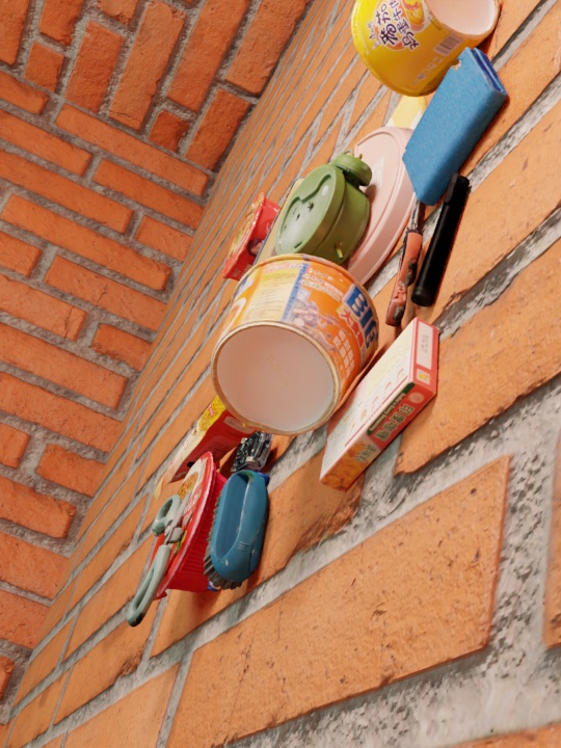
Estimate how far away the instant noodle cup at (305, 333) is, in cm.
88.6
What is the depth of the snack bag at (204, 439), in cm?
127.2
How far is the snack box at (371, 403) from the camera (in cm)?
81.5
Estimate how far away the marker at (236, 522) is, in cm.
109.8
